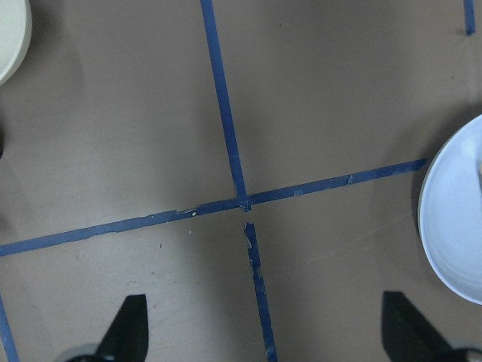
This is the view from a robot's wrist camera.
**Exercise: find the lateral displacement from the fingertips to the plate near (455, 227). Report lengths in m.**
right 0.210

**With 0.1 m more along my pointing direction, would I still be short of the plate near (455, 227)?**
Yes.

